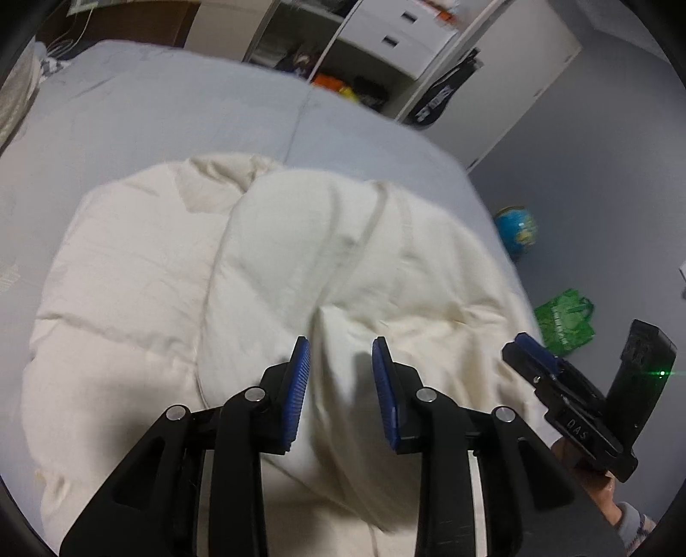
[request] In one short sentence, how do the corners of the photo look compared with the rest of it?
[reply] The bottom corners and the top edges are darkened by a black, curved border.
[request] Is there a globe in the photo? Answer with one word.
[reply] Yes
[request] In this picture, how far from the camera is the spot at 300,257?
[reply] I'd say 14.9 cm.
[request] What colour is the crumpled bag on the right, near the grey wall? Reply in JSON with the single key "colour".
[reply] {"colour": "green"}
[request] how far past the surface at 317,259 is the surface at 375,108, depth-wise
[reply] 136.3 cm behind.
